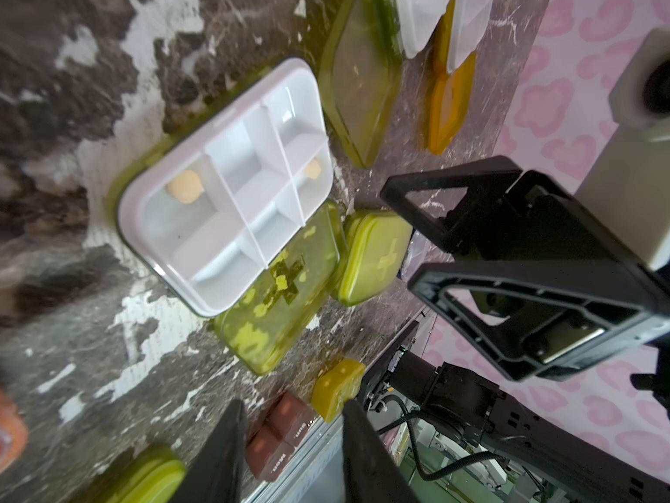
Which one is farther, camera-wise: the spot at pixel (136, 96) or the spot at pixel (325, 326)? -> the spot at pixel (325, 326)
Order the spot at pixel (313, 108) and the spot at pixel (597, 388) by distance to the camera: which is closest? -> the spot at pixel (313, 108)
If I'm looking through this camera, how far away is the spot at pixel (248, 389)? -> 0.191 m
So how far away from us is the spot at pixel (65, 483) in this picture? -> 0.104 m
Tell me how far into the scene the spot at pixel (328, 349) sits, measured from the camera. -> 0.280 m
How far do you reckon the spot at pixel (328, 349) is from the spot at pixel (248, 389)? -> 0.102 m
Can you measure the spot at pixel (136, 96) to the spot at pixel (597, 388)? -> 0.880 m
